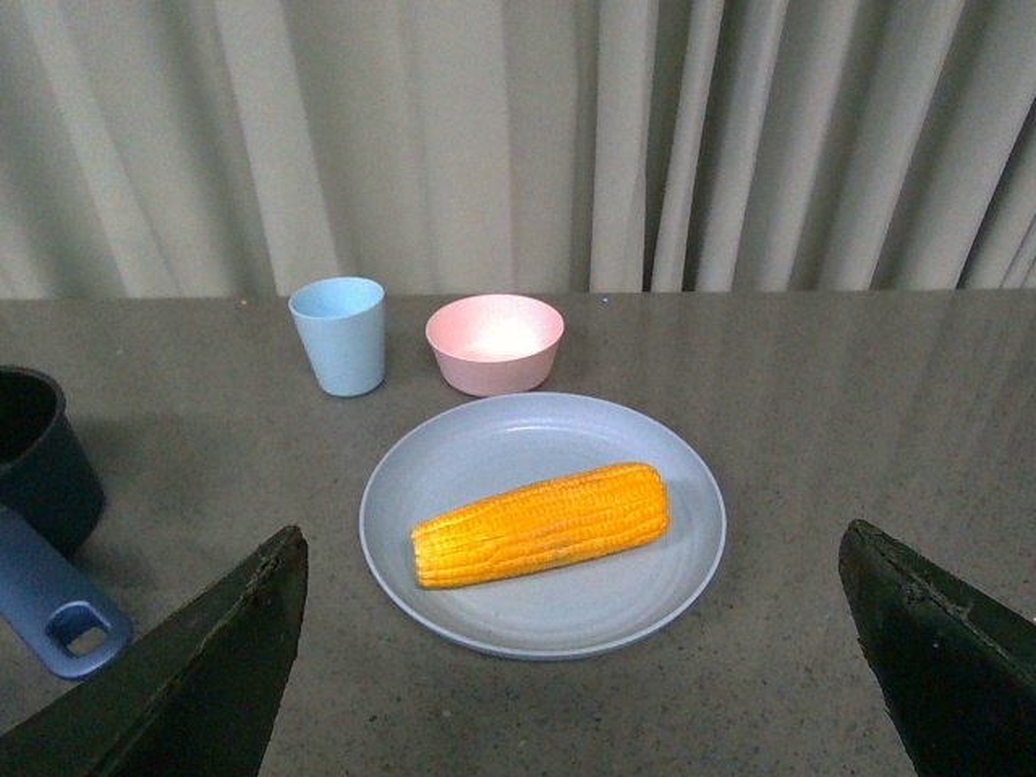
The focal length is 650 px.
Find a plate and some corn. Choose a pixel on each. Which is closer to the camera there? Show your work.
Plate: at (488, 445), depth ≈ 47.9 cm
Corn: at (580, 517), depth ≈ 36.8 cm
Comparison: 36.8 < 47.9
Closer to the camera: corn
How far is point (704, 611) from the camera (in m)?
0.367
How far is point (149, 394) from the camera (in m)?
0.564
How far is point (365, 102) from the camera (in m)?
0.628
